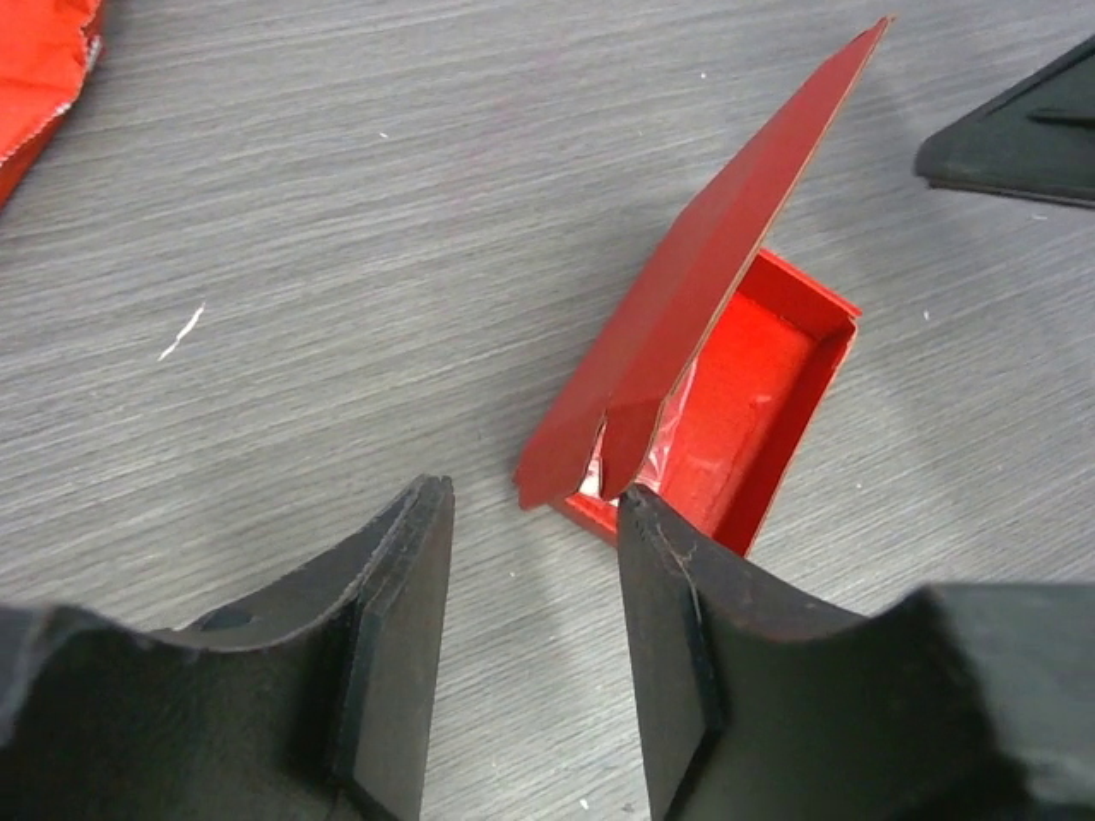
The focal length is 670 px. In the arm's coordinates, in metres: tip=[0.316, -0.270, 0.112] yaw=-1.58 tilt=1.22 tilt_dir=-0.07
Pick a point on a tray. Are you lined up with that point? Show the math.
Tray: at (779, 385)
Where the gripper would land if it went straight down: (489, 552)
Offset right in the picture ≈ 0.115 m
Offset up in the picture ≈ 0.068 m
Picture right, in the arm's axes = (cos(yaw), sin(yaw)) = (cos(-1.58), sin(-1.58)) = (-0.009, -1.000)
Picture up, in the arm's axes = (-sin(yaw), cos(yaw)) = (1.000, -0.009)
Move = offset right × picture right + offset up × picture up = 0.115 × (-0.009, -1.000) + 0.068 × (1.000, -0.009) = (0.067, -0.116) m
New position = tip + move = (0.316, -0.270) + (0.067, -0.116) = (0.383, -0.386) m
Distance to move = √(0.067² + (-0.116)²) = 0.134 m
Lined up (within 0.02 m)? 0.134 ≥ 0.02, so no
